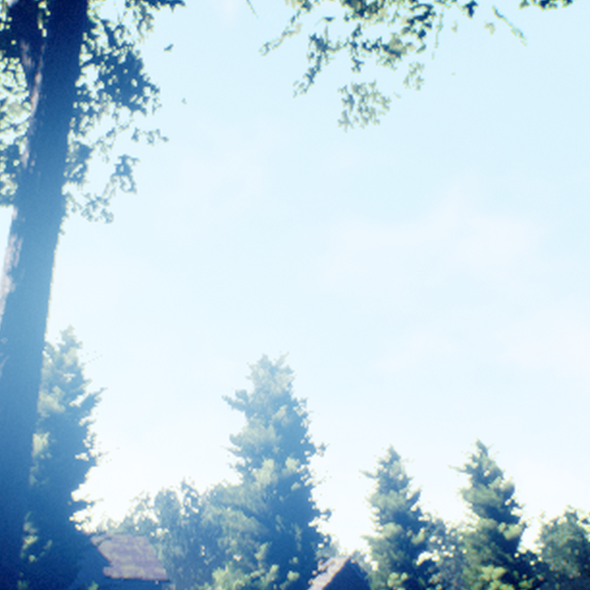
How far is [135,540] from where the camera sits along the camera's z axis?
57781 mm

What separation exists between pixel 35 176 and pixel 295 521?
69.0 feet

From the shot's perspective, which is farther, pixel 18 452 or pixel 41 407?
pixel 41 407

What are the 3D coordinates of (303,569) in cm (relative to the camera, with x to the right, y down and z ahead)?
(19, 1045, 2294)

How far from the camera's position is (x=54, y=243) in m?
6.82

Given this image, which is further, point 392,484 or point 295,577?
point 392,484

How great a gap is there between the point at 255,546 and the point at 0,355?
20550 mm

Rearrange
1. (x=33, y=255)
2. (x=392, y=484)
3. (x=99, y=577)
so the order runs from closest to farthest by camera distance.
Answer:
(x=33, y=255), (x=392, y=484), (x=99, y=577)

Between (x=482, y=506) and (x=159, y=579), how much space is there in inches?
1296

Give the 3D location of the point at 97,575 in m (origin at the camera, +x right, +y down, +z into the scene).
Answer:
(-13.98, 19.73, 40.74)

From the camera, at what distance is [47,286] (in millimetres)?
6532

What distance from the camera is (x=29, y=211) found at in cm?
668

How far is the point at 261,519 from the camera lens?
24029 mm

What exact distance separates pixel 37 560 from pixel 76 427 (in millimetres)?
4655

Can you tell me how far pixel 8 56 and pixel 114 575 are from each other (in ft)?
168

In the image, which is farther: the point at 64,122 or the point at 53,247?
the point at 64,122

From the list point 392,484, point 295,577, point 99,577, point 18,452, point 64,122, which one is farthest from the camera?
point 99,577

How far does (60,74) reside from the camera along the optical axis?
291 inches

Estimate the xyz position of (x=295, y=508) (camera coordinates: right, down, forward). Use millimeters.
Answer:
(-112, 8564, 24285)

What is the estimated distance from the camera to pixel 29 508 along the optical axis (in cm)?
1836

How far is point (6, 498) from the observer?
17.8 feet

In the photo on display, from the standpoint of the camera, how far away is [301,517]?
24.6m

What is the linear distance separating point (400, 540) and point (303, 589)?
7.02 m
